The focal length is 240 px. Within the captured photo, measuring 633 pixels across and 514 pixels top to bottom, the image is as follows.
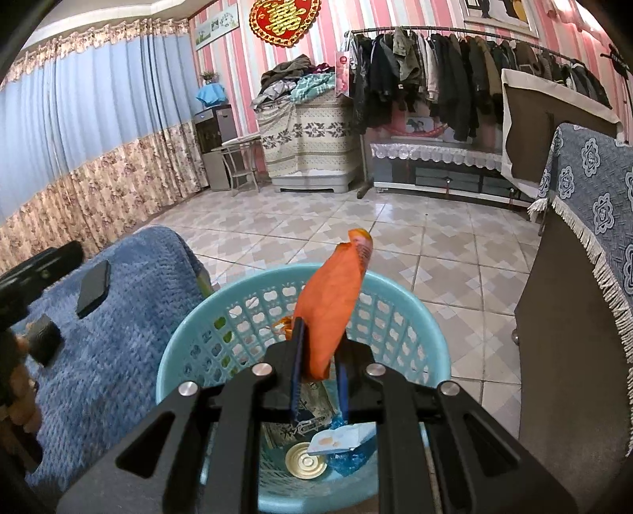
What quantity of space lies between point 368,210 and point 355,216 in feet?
0.40

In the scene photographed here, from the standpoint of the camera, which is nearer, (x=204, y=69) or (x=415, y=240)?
(x=415, y=240)

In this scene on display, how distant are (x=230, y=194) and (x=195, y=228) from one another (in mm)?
777

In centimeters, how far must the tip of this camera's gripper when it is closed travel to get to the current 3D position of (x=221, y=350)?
18.5

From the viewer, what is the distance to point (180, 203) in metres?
2.60

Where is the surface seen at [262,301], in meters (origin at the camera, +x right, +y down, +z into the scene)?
(-0.066, 0.050, 0.287)

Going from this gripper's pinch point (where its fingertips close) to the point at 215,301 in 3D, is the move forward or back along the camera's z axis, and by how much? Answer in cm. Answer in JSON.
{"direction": "forward", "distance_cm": 12.3}

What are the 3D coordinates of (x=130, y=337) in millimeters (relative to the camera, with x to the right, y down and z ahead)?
(-230, 96, 224)

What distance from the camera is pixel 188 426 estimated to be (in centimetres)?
4.7

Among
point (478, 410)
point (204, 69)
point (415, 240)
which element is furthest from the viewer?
point (204, 69)

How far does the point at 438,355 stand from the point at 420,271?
930mm

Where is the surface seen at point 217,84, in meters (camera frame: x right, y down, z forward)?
(-1.168, -2.054, 2.133)

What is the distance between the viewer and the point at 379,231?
1.35 metres

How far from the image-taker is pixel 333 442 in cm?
26.6

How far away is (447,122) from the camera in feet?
4.23

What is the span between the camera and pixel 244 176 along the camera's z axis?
262.4 centimetres

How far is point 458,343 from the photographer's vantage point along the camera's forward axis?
0.68 meters

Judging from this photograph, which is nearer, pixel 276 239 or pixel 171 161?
pixel 276 239

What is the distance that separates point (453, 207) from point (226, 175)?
2368 mm

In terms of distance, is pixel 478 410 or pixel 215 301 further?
pixel 215 301

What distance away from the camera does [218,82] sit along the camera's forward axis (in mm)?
2196

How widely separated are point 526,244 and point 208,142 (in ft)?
10.37

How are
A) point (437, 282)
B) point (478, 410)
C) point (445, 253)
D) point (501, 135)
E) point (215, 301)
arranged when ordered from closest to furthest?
point (478, 410) → point (215, 301) → point (437, 282) → point (445, 253) → point (501, 135)

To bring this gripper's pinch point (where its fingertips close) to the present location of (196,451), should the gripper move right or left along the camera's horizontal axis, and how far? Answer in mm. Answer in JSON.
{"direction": "left", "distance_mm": 35}

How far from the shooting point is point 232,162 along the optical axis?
248.4 cm

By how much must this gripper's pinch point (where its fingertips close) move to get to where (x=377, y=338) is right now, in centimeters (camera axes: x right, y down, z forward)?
(7.2, 5.9, 15.0)

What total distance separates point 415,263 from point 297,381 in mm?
1090
